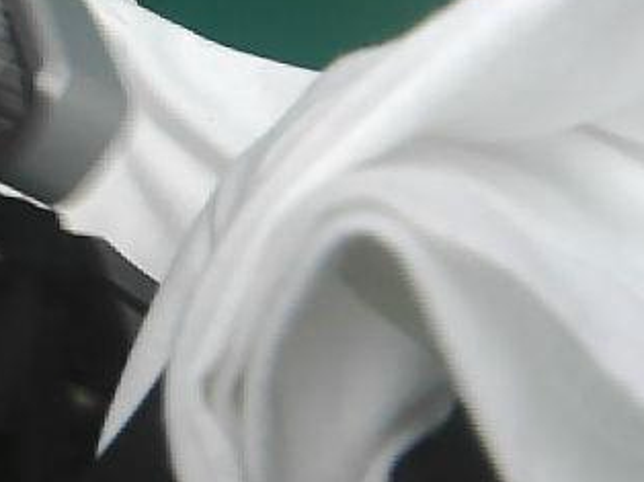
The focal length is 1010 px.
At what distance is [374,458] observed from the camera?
3.84 inches

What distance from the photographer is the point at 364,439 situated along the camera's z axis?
0.101m

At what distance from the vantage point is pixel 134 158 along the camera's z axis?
0.374 metres

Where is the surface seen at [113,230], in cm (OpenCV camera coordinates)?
(-7.6, -0.4, 37.1)

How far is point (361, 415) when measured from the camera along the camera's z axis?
10.3cm

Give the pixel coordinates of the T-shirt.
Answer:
[550,232]

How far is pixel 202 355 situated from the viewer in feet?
0.346

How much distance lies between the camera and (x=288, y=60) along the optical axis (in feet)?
1.318

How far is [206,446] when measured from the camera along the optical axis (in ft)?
0.299

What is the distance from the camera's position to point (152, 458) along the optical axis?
89mm
